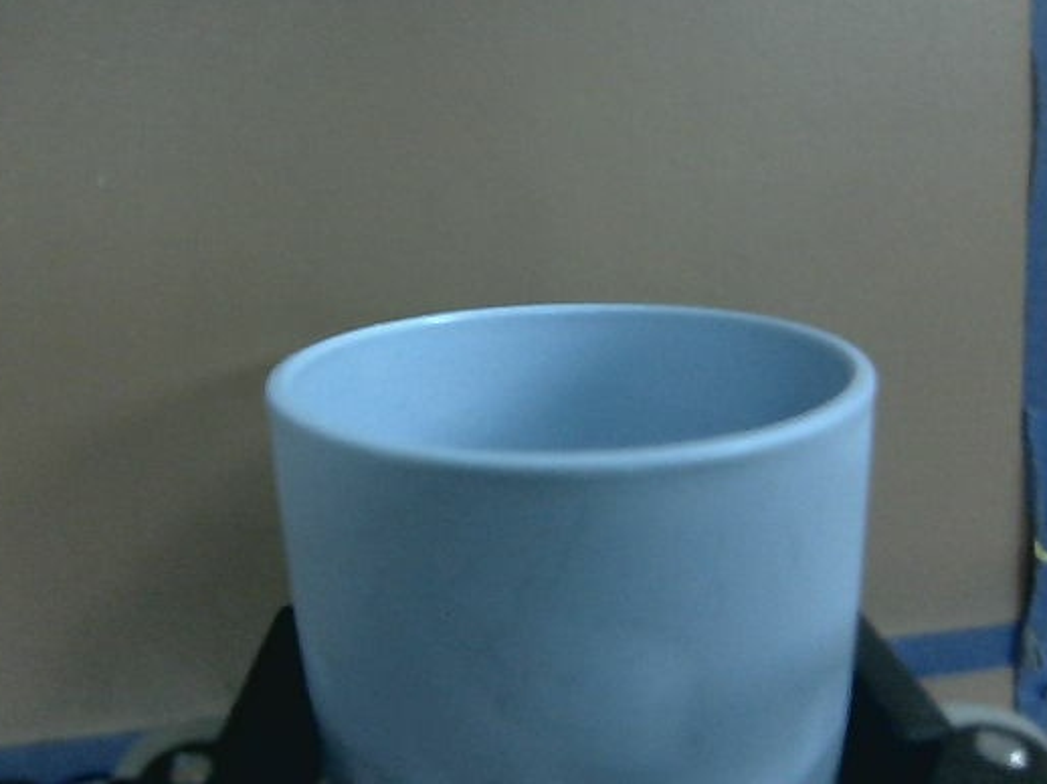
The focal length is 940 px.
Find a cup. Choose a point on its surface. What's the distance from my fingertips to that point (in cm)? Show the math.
Where the fingertips would meet: pixel (561, 640), depth ≈ 16.0 cm
Cup: pixel (575, 522), depth ≈ 11.3 cm
Ahead = object depth - fingertip depth = 11.3 - 16.0 = -4.7 cm
Right of the fingertips ≈ -0.2 cm
Down from the fingertips ≈ -3.1 cm
Straight-line distance = sqrt(ahead^2 + right^2 + down^2) = sqrt((-4.7)^2 + (-0.2)^2 + (-3.1)^2) = 5.6 cm
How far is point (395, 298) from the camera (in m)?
0.17
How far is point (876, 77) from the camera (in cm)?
18.9
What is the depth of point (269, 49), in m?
0.16
